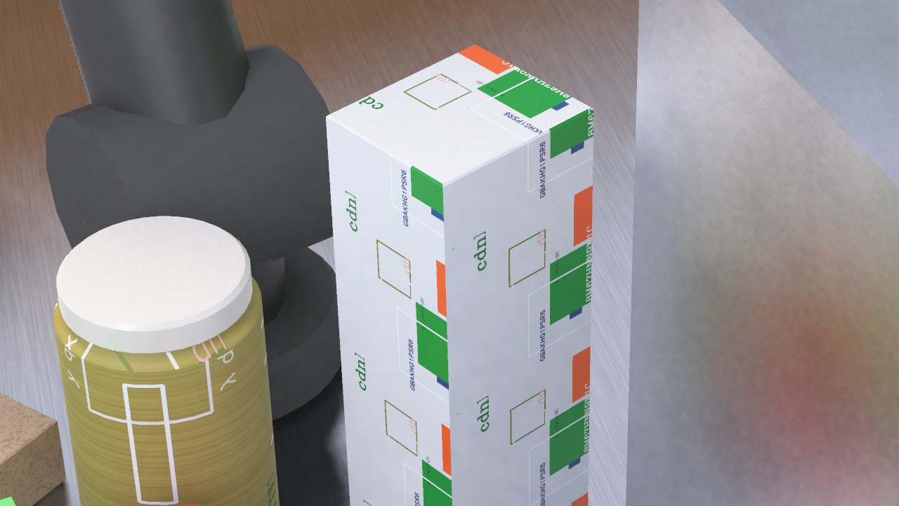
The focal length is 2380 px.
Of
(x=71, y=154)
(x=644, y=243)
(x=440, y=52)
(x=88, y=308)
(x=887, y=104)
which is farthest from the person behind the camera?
(x=440, y=52)

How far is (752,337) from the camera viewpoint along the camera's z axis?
2.455 feet

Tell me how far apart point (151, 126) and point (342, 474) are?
0.179m

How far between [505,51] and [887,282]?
738 mm

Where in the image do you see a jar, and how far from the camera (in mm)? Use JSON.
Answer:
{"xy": [165, 367], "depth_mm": 950}

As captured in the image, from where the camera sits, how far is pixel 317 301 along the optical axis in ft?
3.680

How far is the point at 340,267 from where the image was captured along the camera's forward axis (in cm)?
93.6

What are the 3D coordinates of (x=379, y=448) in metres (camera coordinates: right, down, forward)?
(-0.029, 0.080, 0.972)

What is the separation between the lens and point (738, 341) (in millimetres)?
760

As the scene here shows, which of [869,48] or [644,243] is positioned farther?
[644,243]

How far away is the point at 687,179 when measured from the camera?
0.770 metres

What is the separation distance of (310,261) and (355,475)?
178mm

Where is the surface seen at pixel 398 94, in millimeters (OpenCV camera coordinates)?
(-19, -60, 908)

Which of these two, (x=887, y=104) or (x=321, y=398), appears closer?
(x=887, y=104)

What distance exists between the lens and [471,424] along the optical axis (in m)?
0.931

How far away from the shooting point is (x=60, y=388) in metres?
1.129

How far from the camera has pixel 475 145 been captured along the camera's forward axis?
87.8cm

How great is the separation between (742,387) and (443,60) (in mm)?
223
